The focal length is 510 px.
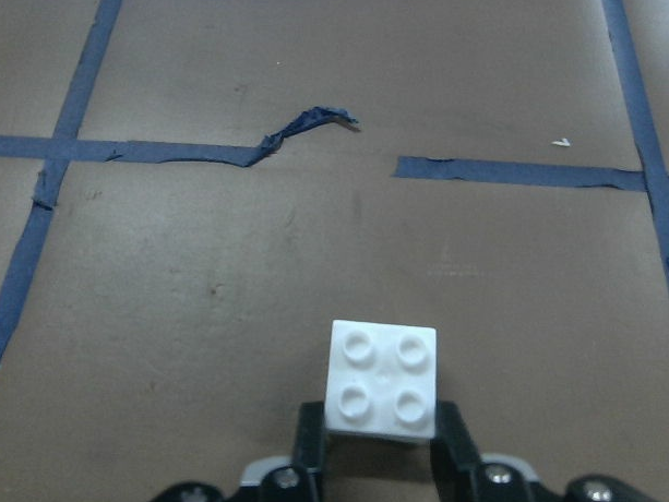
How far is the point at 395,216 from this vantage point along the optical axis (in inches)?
7.70

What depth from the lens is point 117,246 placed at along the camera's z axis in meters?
0.19

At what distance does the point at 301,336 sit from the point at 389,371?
40 millimetres

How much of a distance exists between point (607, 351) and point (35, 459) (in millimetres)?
191

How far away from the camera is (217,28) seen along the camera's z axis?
235 mm

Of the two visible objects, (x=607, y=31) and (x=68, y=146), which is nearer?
(x=68, y=146)

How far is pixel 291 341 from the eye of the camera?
0.17m

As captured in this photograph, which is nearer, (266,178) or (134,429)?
(134,429)

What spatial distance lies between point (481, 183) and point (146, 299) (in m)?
0.14

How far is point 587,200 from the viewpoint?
19.9 centimetres

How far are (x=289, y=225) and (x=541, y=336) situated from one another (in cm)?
9.9

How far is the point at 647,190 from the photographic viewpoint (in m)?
0.20

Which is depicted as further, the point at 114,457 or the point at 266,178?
the point at 266,178

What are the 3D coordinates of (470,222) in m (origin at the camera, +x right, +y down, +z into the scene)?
(0.052, -0.011, 0.195)

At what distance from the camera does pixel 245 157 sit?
20.6 centimetres

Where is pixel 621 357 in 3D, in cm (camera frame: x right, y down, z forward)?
(9.9, 3.7, 17.4)

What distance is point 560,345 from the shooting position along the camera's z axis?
0.575 feet

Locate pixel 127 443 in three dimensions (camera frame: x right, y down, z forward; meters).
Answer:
(-0.066, 0.061, 0.162)

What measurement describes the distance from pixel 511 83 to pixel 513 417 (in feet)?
0.47

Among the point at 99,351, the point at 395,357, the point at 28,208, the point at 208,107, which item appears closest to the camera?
the point at 395,357

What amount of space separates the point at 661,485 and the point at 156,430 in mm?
161

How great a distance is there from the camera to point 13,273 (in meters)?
0.18

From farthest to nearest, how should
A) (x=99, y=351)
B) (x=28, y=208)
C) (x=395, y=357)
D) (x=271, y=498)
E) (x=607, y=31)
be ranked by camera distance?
(x=607, y=31)
(x=28, y=208)
(x=99, y=351)
(x=395, y=357)
(x=271, y=498)
